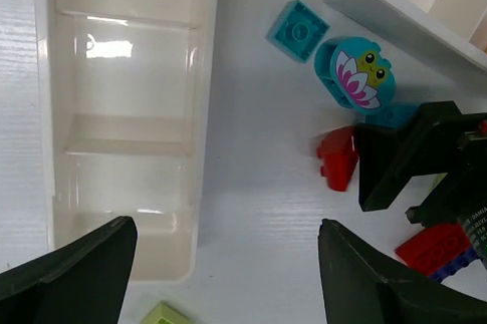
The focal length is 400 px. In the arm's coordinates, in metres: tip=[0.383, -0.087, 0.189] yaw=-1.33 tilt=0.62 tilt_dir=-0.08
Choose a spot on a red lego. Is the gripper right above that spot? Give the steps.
Red lego: pixel (337, 151)
Where the gripper would land: (181, 141)
Error right in the picture ~ 0.122 m
Error up in the picture ~ -0.008 m
Picture right, in the arm's axes = (cos(yaw), sin(yaw)) = (cos(-1.33), sin(-1.33)) = (0.238, -0.971)
Picture up, in the arm's axes = (-sin(yaw), cos(yaw)) = (0.971, 0.238)
Move = error right * picture right + error up * picture up = 0.122 * (0.238, -0.971) + (-0.008) * (0.971, 0.238) = (0.021, -0.120) m
Goal = tip + move = (0.383, -0.087) + (0.021, -0.120) = (0.404, -0.207) m
Length of the move = sqrt(0.021**2 + (-0.120)**2) = 0.122 m
Lined up (within 0.02 m)? 0.122 >= 0.02, so no
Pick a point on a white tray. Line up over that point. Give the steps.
White tray: pixel (128, 19)
Where the gripper would land: (181, 141)
Error right in the picture ~ -0.034 m
Error up in the picture ~ 0.087 m
Picture right, in the arm's axes = (cos(yaw), sin(yaw)) = (cos(-1.33), sin(-1.33)) = (0.238, -0.971)
Picture up, in the arm's axes = (-sin(yaw), cos(yaw)) = (0.971, 0.238)
Move = error right * picture right + error up * picture up = -0.034 * (0.238, -0.971) + 0.087 * (0.971, 0.238) = (0.076, 0.054) m
Goal = tip + move = (0.383, -0.087) + (0.076, 0.054) = (0.459, -0.033) m
Length of the move = sqrt(0.076**2 + 0.054**2) = 0.093 m
Already lined up (within 0.02 m)? 0.093 >= 0.02, so no
